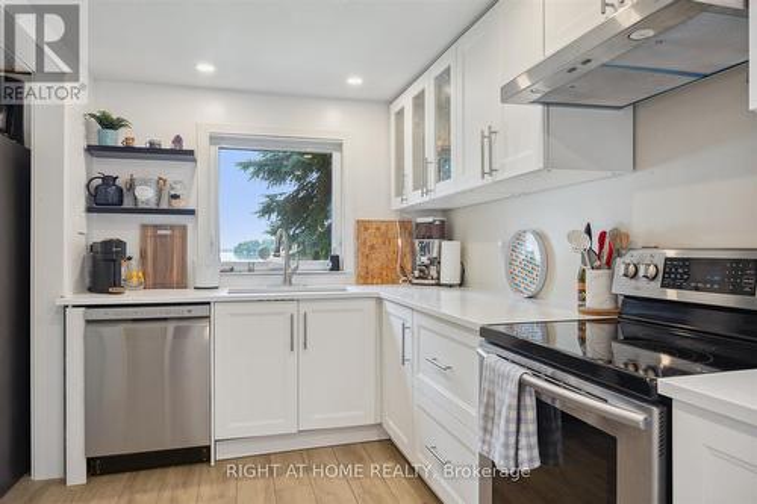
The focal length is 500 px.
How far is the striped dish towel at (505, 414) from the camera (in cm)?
129.1
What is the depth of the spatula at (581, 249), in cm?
183.4
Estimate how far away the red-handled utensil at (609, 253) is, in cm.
180.4
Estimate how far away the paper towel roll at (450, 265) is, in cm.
307.0
